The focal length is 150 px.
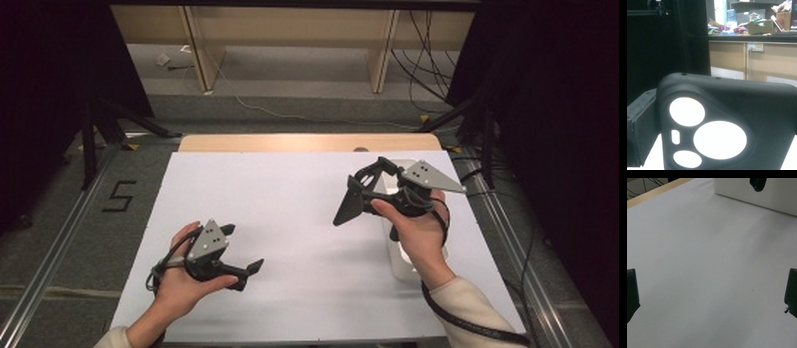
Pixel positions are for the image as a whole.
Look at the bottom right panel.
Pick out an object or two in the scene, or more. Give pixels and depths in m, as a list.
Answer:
- white box (778, 196): 0.330 m

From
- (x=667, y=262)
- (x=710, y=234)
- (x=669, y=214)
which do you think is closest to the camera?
(x=667, y=262)

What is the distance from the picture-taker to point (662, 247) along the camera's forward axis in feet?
0.891

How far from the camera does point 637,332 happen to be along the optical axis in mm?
168

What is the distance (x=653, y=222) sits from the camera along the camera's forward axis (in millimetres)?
328

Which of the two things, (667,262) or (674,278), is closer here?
(674,278)

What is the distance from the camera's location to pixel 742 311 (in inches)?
7.55

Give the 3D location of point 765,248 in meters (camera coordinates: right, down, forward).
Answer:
(0.092, -0.025, 0.275)

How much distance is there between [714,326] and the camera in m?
0.178

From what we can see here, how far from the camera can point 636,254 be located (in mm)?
255

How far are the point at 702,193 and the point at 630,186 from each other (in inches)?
74.61

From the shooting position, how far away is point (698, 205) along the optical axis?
383 mm

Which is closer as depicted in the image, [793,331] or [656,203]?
[793,331]

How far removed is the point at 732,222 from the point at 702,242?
0.300ft

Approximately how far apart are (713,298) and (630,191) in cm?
217.4

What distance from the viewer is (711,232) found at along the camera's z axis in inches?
12.06

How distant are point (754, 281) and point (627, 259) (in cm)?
20.5

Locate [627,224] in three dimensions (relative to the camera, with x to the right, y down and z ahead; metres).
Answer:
(-0.185, -0.084, 0.321)
